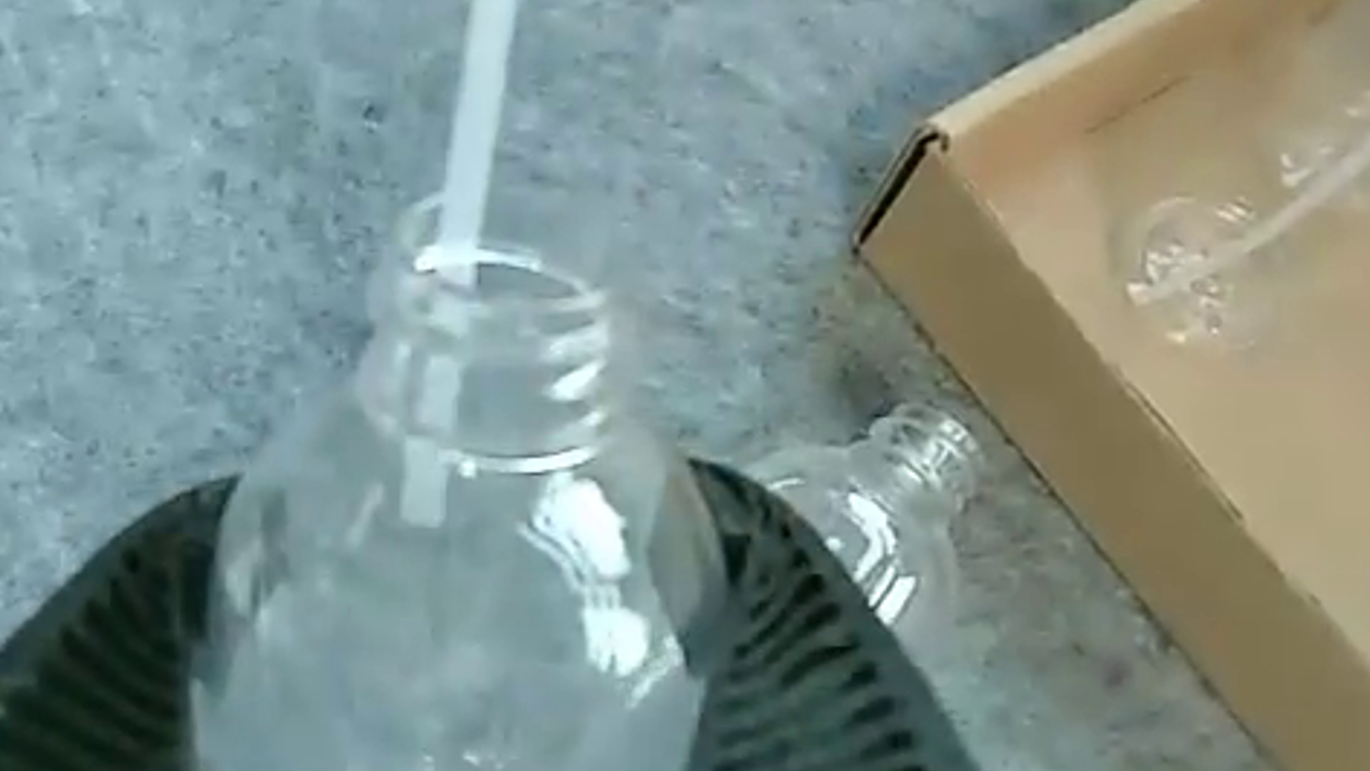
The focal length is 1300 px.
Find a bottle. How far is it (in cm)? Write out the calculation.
Position in the image: (470, 566)
Edges: (212, 571), (722, 571)
Size in pixels = 722 - 212 = 510 px
Physical size ~ 4.4 cm
Depth = focal length * physical size / size in pixels = 1300 * 4.4 / 510 = 11.2 cm
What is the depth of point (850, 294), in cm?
25.7
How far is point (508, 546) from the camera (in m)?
0.118
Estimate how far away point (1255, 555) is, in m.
0.201
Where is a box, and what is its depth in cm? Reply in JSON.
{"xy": [1217, 424], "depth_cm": 25.0}
